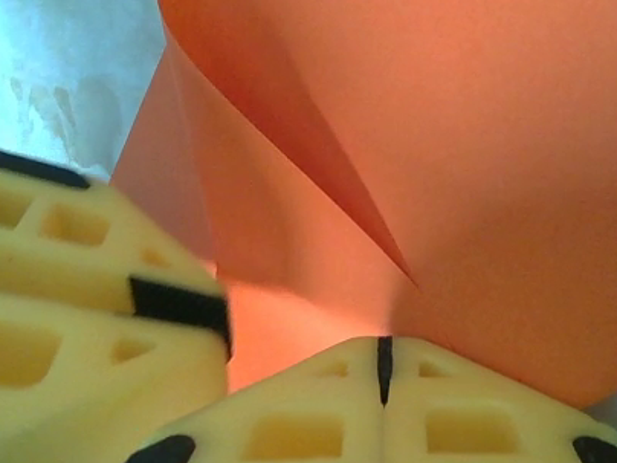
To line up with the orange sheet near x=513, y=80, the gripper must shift right.
